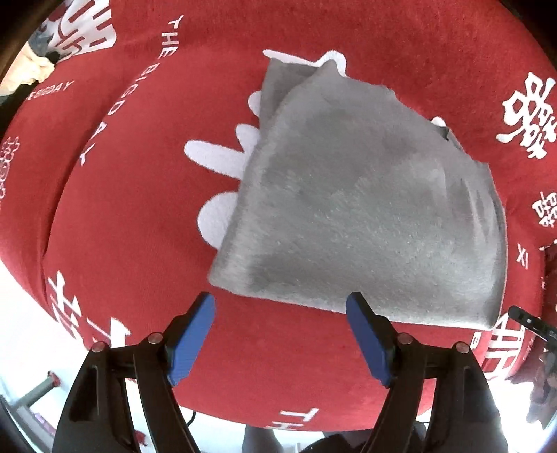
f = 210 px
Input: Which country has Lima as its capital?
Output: Peru
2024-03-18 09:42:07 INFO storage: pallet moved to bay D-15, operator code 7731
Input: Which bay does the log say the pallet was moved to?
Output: The pallet was moved to bay D-15.
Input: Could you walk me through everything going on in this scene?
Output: A red fabric with white patterns is spread out, and a piece of plain grey cloth lies on top of it. Two dark gripper fingers with bluish-grey pads reach in from the bottom edge. Parts of a bright white surface and some dark items show around the edges.
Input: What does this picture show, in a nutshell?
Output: It shows a gripper held over a grey cloth lying on a red fabric with white designs.
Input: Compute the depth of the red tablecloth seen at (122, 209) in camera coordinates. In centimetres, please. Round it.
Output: about 17 cm
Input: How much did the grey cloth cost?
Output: The photo can't tell that.
